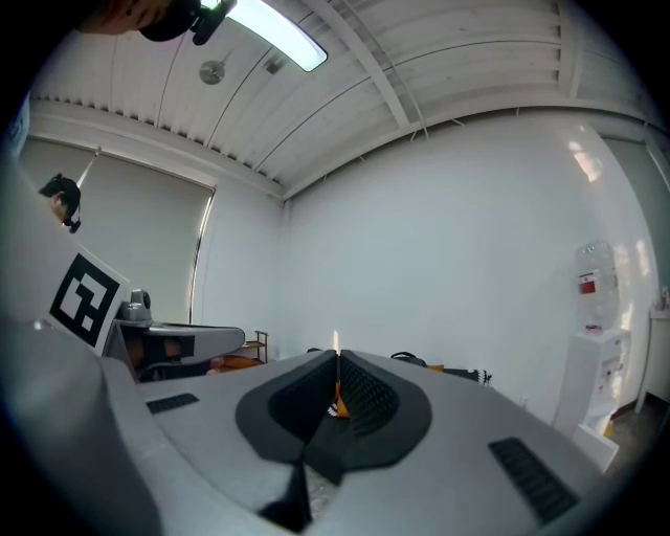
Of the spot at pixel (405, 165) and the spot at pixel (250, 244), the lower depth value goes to the spot at pixel (405, 165).
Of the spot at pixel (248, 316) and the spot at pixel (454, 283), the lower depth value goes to the spot at pixel (454, 283).
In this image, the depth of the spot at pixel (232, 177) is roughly 1.73 metres.
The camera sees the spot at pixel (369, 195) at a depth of 1.53 metres.
